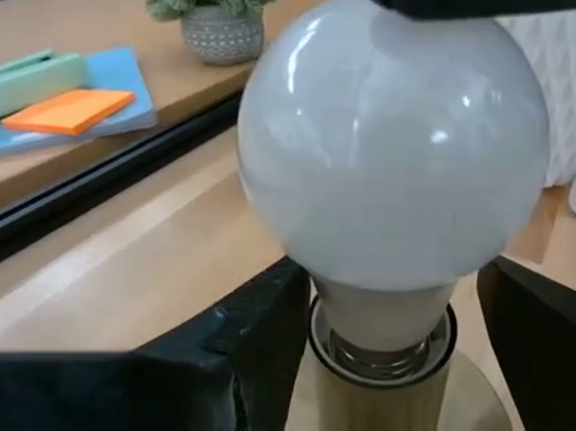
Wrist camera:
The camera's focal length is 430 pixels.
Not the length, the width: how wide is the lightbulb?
roughly 53 mm
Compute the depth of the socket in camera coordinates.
roughly 108 mm
